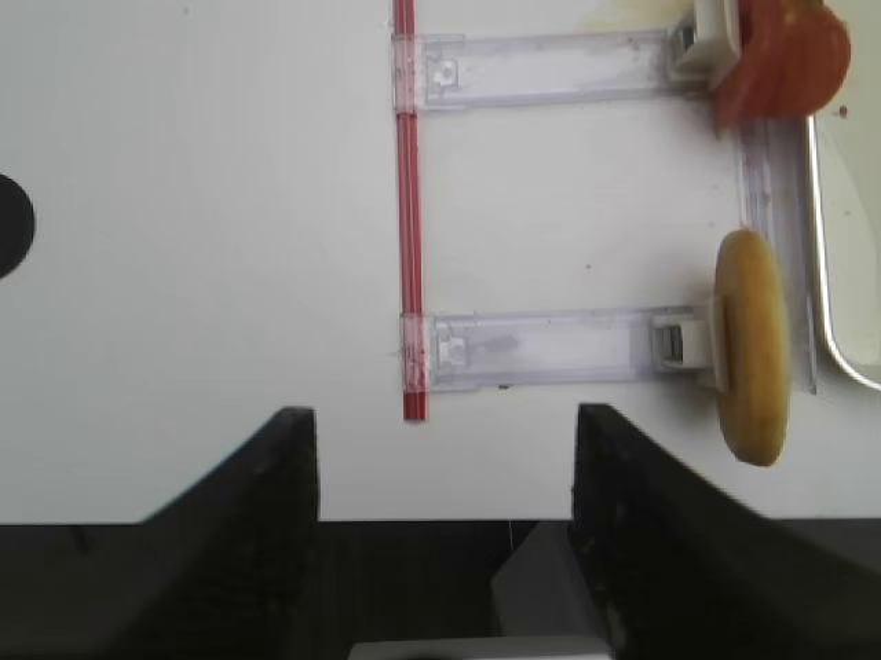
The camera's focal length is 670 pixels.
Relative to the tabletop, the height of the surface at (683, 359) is 43 mm.
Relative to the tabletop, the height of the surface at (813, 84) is 53 mm.
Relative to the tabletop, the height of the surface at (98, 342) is 0 mm.
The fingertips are 208 mm off the tabletop.
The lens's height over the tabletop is 331 mm.
